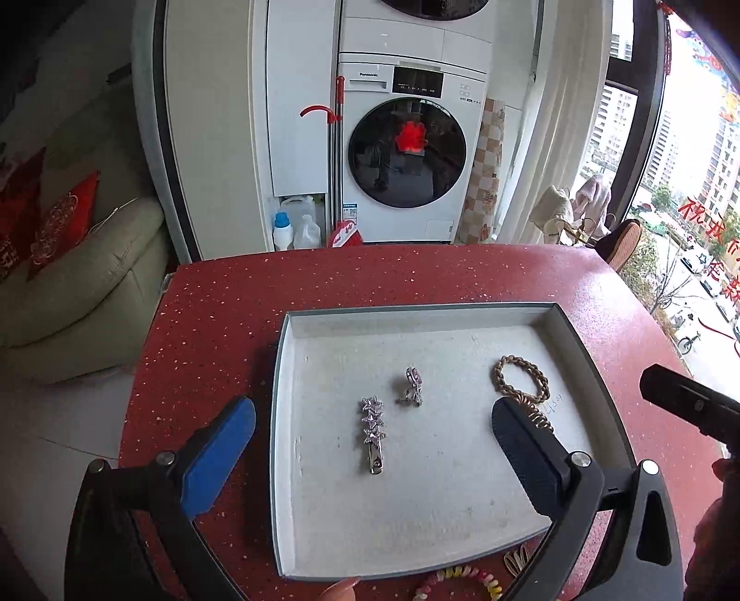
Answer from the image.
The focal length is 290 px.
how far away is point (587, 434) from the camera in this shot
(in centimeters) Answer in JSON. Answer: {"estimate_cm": 20.0}
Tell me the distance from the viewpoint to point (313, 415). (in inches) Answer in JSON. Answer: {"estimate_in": 8.5}
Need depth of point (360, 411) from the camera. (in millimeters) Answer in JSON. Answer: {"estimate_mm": 220}
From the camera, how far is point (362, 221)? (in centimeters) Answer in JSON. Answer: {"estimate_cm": 121.2}
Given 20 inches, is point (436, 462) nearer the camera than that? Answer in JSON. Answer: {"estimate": true}
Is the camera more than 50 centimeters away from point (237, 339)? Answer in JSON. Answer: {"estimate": false}
